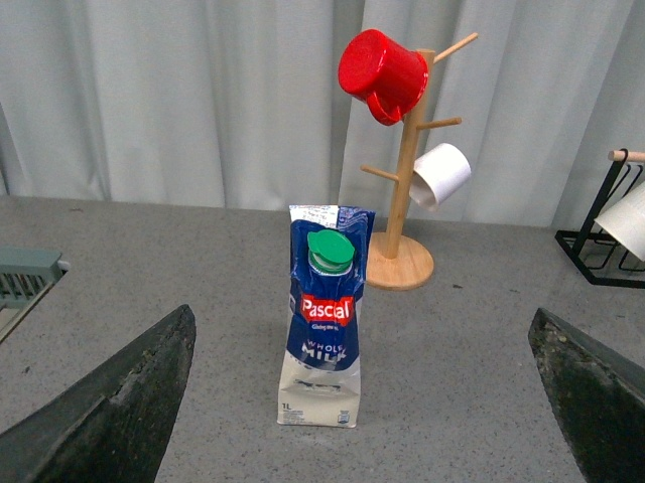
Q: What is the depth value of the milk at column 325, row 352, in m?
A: Roughly 0.289 metres from the viewpoint.
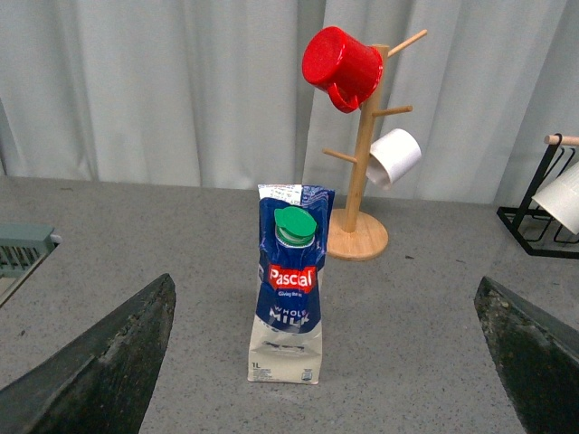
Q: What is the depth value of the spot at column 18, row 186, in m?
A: Roughly 0.682 metres from the viewpoint.
